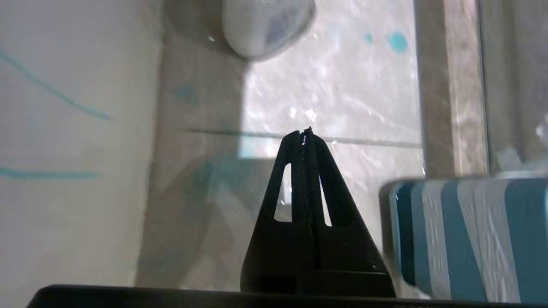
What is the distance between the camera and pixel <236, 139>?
about 29 centimetres
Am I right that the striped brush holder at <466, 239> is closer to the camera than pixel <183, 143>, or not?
yes
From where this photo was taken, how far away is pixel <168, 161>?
about 28 centimetres
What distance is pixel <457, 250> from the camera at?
about 21 centimetres
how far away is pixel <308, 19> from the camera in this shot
about 33 centimetres
